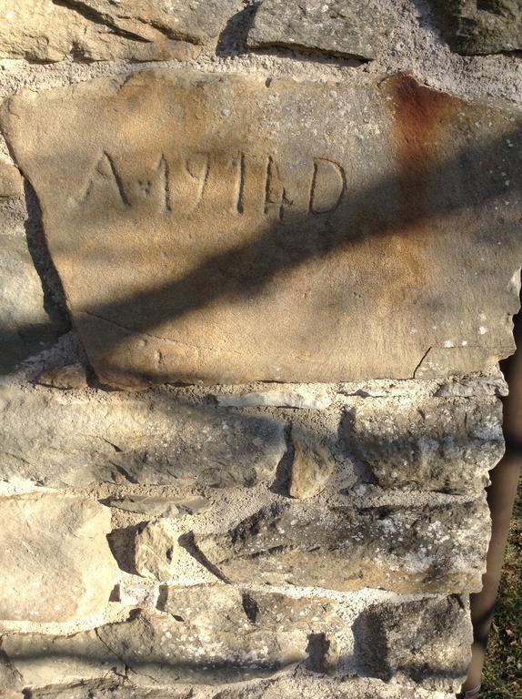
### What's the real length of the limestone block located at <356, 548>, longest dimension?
About 31.0 cm.

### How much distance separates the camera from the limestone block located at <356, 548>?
About 103.5 cm.

